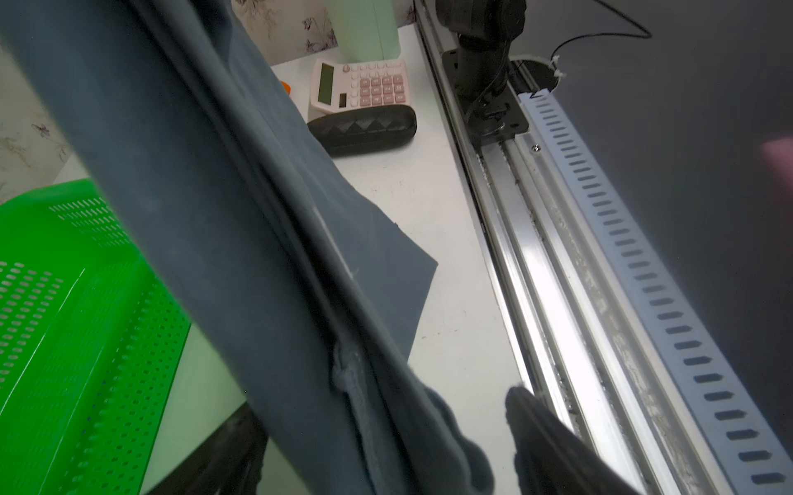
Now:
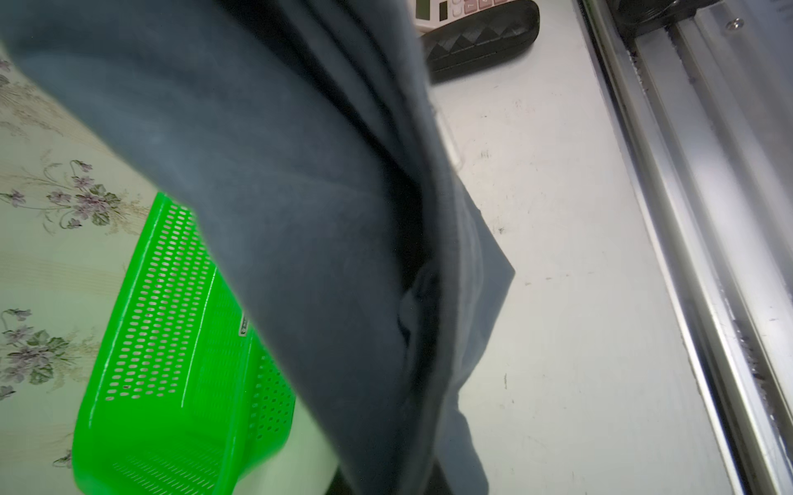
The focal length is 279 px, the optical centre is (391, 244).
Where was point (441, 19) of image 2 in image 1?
[341, 106]
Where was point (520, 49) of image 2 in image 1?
[402, 141]
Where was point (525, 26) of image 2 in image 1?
[405, 124]
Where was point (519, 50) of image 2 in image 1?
[402, 142]
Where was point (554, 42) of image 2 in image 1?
[428, 140]
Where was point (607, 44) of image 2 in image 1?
[464, 148]
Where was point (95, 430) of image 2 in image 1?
out of view
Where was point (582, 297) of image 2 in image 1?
[450, 355]
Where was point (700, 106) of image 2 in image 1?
[522, 200]
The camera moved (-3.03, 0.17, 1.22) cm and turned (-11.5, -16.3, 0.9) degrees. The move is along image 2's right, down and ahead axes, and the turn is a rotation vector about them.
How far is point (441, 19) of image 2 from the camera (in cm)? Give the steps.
Match in image 1: (341, 106)
Lens distortion: small, but non-square pixels can throw off triangulation
Estimated depth ~ 34.9 cm
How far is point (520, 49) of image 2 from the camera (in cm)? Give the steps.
Match in image 1: (402, 141)
Lens distortion: small, but non-square pixels can throw off triangulation
Estimated depth ~ 30.1 cm
